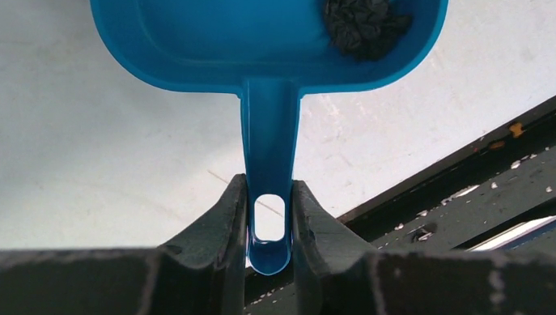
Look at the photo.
(1) I want the one farther from the camera, the spot at pixel (184, 140) or the spot at pixel (274, 181).
Solution: It would be the spot at pixel (184, 140).
(2) Next: the spot at pixel (343, 300) or the spot at pixel (303, 65), which is closer to the camera?
Solution: The spot at pixel (343, 300) sits closer.
(3) When you look at this picture and think about how far things are from the camera, which would you say is nearer, the spot at pixel (10, 170) or the spot at pixel (394, 15)?
Solution: That's the spot at pixel (394, 15).
(4) How far is the spot at pixel (119, 20) from me, looking through this camera?
Solution: Roughly 11.5 cm from the viewpoint.
(5) How far from the spot at pixel (184, 140) is the spot at pixel (394, 15)?
Solution: I'd say 12.4 cm.
